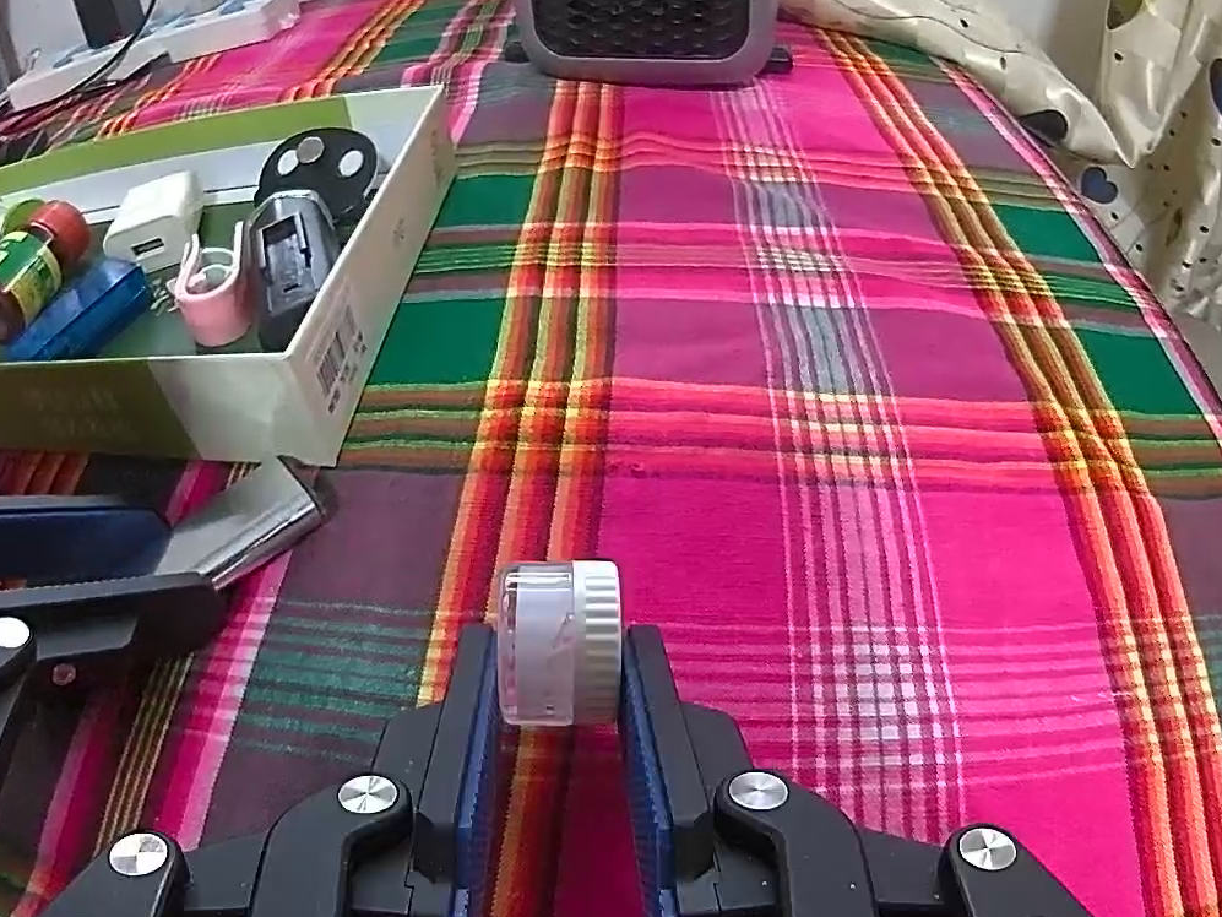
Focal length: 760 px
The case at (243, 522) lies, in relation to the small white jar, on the left side of it in the image.
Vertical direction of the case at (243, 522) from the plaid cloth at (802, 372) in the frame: down
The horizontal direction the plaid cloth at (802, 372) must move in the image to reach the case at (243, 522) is left.
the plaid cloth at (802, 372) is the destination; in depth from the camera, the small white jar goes farther
